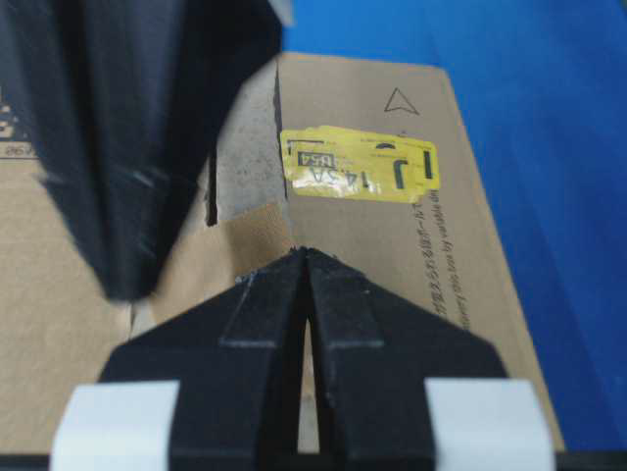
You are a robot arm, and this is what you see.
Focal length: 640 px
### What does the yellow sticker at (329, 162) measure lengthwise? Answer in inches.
2.3 in

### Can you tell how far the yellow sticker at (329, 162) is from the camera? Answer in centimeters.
23.2 cm

